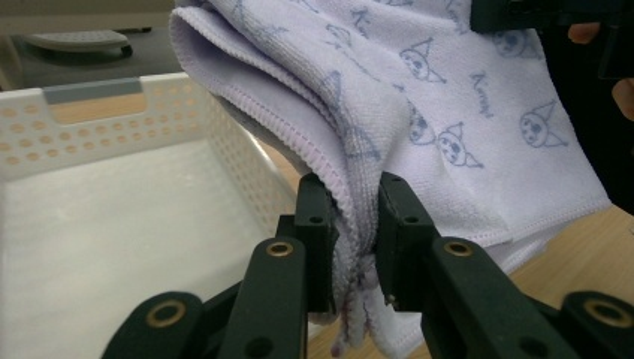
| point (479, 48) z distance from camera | 18.0 cm |
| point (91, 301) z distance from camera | 23.9 cm |
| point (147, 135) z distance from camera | 35.2 cm |
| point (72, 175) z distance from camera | 32.0 cm |
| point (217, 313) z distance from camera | 6.4 cm |
